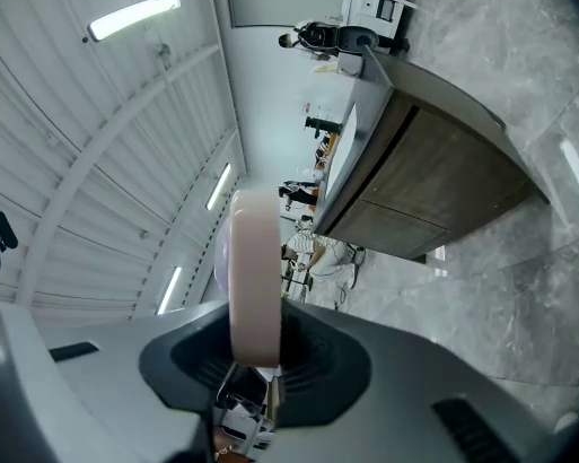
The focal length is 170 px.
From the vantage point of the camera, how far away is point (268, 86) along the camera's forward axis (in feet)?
8.77

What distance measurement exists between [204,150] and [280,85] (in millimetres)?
1970

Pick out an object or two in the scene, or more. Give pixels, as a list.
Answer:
- dish [253, 270]

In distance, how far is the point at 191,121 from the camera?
2065 millimetres

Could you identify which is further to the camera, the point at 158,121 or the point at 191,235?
the point at 191,235

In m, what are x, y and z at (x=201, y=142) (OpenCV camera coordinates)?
(-1.548, -1.592, 2.535)

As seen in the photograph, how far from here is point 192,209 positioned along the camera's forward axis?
2786 millimetres

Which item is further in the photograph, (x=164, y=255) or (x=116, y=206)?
(x=164, y=255)

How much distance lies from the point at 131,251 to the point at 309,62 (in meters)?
4.20

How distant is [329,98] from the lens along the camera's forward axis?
102.79 inches

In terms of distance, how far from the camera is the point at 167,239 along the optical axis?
2544mm

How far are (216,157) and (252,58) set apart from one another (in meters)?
2.08

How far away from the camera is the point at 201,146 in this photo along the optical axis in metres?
2.57

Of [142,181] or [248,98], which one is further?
[248,98]

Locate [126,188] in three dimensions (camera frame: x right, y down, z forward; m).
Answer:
(-1.977, -0.507, 1.472)

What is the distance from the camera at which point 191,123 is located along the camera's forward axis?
2.08 m

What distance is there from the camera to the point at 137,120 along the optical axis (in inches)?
48.03

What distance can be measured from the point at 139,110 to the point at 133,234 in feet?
5.51
